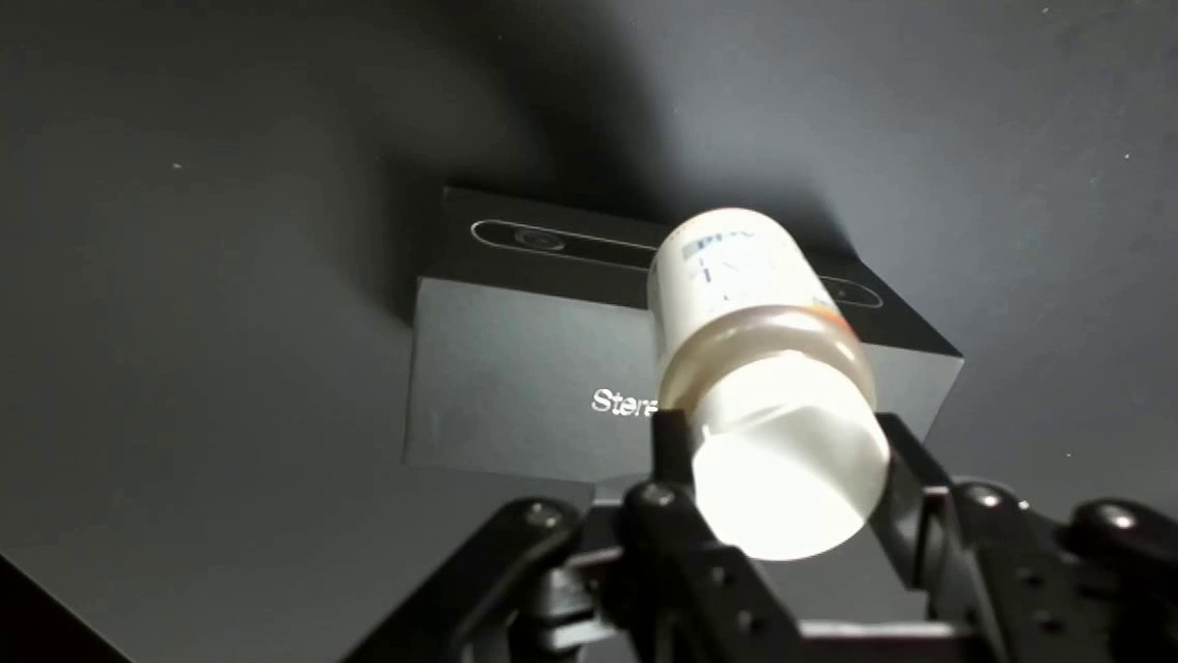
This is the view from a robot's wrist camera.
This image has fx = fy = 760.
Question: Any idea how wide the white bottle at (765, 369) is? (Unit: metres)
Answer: ~0.042 metres.

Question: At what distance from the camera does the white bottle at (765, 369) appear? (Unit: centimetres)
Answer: ~15.7 centimetres.

